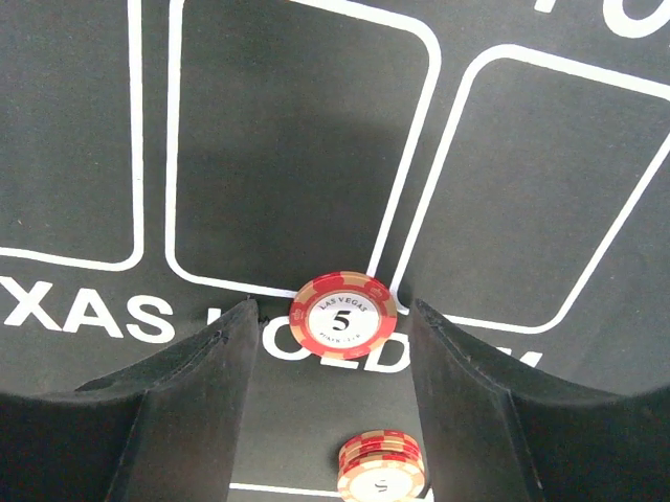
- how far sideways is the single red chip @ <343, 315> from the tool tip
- right 0.5 centimetres
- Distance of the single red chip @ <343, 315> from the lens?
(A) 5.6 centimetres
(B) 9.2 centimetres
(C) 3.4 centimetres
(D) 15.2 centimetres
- D
